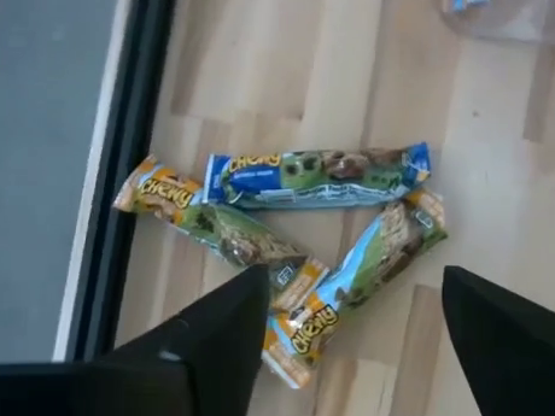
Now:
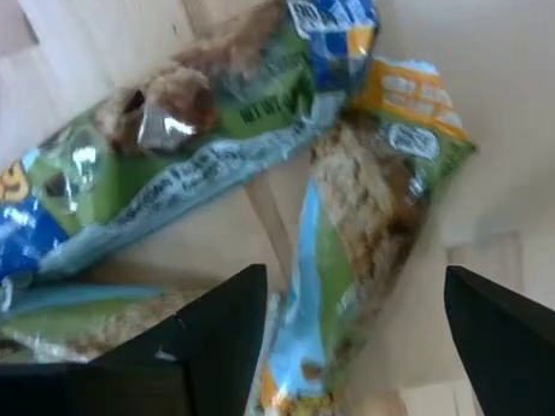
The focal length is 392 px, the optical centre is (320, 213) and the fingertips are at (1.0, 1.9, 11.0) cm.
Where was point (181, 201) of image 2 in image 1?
[322, 200]
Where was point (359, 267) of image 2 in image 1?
[384, 256]
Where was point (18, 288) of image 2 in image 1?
[238, 198]
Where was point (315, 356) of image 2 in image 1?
[345, 288]
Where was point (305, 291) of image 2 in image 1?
[354, 255]
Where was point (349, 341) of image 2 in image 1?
[361, 292]
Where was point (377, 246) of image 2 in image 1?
[394, 252]
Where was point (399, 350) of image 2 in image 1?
[370, 331]
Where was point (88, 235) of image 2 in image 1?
[285, 192]
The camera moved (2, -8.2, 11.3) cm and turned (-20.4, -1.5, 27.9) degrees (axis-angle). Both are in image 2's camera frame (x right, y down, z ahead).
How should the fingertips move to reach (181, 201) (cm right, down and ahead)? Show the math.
In image 1: (322, 200)
Lens distortion: small
Corrected for the turn = (322, 200) rotated by (20.4, 1.5, -27.9) degrees = (290, 56)
Parallax in y = 56 − 201 = -145 px
Pixels from centre = 56 − 213 = -157 px
Depth = (focal length × move down − pixels from centre × move ahead) ÷ parallax = (392 × (-8.2) − (-157) × 11.3) ÷ (-145) = (-3214.4 − (-1774.1)) ÷ (-145) = -1440.3 ÷ (-145) = 9.9 cm
Right of the camera = (x − centre x) × depth ÷ focal length = (181 − 320) × 9.9 ÷ 392 = -3.5 cm
Down from the camera = (y − centre y) × depth ÷ focal length = (201 − 213) × 9.9 ÷ 392 = -0.3 cm
From the fingertips = (right, down, depth) − fingertips = (-3.5, -0.3, 9.9) − (1.0, 1.9, 11.0) = (-4.5, -2.2, -1.1) cm
If I closed now, would that point be between the fingertips? no
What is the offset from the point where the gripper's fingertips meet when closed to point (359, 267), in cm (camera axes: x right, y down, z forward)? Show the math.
In image 1: (384, 256)
Lens distortion: small
Corrected for the turn = (384, 256) rotated by (20.4, 1.5, -27.9) degrees = (376, 80)
Parallax in y = 80 − 267 = -187 px
Pixels from centre = 80 − 213 = -133 px
Depth = (focal length × move down − pixels from centre × move ahead) ÷ parallax = (392 × (-8.2) − (-133) × 11.3) ÷ (-187) = (-3214.4 − (-1502.9)) ÷ (-187) = -1711.5 ÷ (-187) = 9.2 cm
Right of the camera = (x − centre x) × depth ÷ focal length = (359 − 320) × 9.2 ÷ 392 = 0.9 cm
Down from the camera = (y − centre y) × depth ÷ focal length = (267 − 213) × 9.2 ÷ 392 = 1.3 cm
From the fingertips = (right, down, depth) − fingertips = (0.9, 1.3, 9.2) − (1.0, 1.9, 11.0) = (-0.1, -0.6, -1.8) cm
If I closed now, would that point be between the fingertips? maybe
